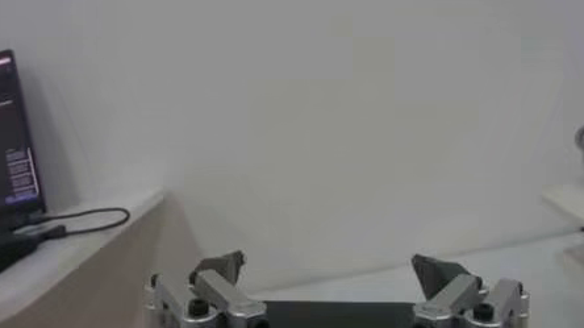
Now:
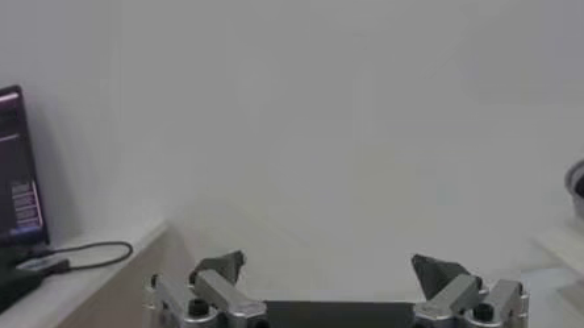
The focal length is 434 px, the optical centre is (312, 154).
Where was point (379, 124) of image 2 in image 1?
[381, 89]
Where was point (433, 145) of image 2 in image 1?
[436, 111]
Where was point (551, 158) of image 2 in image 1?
[557, 125]
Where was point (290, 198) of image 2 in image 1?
[290, 165]
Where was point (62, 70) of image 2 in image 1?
[55, 34]
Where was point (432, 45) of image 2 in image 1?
[436, 7]
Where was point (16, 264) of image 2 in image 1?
[12, 229]
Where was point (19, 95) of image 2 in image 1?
[11, 60]
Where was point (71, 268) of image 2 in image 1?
[68, 233]
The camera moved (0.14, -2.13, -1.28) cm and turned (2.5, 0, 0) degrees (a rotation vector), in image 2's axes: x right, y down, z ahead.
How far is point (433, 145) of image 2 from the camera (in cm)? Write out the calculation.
Same point in image 1: (436, 111)
Lens distortion: small
Corrected for the turn = (436, 111) rotated by (-2.5, 0, 0) degrees = (436, 130)
Parallax in y = 130 − 145 = -15 px
Pixels from centre = 130 − 154 = -24 px
Depth = (focal length × move down − pixels from centre × move ahead) / parallax = (434 × (-2.13) − (-24) × (-1.28)) / (-15) = (-924.42 − 30.72) / (-15) = -955.14 / (-15) = 63.7 cm
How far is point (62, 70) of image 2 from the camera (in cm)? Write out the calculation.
Same point in image 1: (55, 34)
Lens distortion: small
Corrected for the turn = (55, 34) rotated by (-2.5, 0, 0) degrees = (58, 54)
Parallax in y = 54 − 70 = -16 px
Pixels from centre = 54 − 154 = -100 px
Depth = (focal length × move down − pixels from centre × move ahead) / parallax = (434 × (-2.13) − (-100) × (-1.28)) / (-16) = (-924.42 − 128) / (-16) = -1052.42 / (-16) = 65.8 cm
